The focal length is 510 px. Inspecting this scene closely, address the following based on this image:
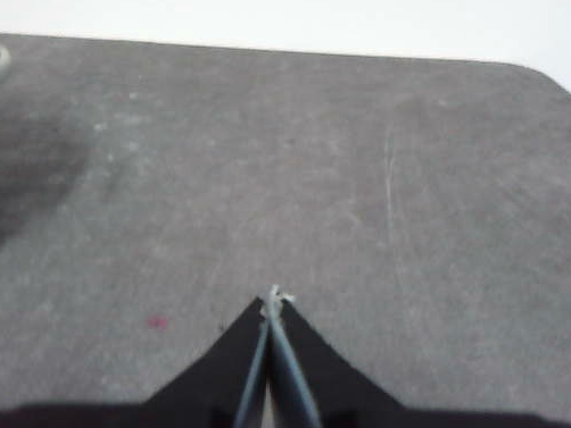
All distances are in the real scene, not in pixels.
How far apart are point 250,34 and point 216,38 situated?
0.157ft

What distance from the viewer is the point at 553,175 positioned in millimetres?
488

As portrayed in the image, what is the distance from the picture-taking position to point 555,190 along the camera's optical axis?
1.527 feet

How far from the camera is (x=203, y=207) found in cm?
39.7

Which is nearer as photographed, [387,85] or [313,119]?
[313,119]

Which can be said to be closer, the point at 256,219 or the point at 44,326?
the point at 44,326

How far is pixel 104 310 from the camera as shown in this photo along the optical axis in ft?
0.987

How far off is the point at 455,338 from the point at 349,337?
0.208 feet

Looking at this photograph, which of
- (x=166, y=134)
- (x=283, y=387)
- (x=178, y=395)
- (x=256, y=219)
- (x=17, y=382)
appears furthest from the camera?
(x=166, y=134)

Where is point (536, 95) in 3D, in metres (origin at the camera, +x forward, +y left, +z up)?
(0.669, -0.323, 0.153)

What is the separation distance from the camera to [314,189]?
0.433 m

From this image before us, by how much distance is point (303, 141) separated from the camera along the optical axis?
1.654 feet

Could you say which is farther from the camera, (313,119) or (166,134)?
(313,119)

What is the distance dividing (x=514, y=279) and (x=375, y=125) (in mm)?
245

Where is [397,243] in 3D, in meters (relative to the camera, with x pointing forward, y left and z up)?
(0.380, -0.083, -0.022)

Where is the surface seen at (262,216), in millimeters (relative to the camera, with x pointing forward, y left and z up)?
(393, 18, -2)

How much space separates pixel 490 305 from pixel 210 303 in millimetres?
178

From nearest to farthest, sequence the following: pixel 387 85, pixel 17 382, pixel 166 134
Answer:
pixel 17 382 < pixel 166 134 < pixel 387 85

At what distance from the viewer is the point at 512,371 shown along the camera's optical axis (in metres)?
0.291

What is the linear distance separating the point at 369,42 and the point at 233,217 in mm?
441

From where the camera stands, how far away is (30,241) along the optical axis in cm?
34.7

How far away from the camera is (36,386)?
256 mm

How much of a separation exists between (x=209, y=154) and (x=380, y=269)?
0.651ft
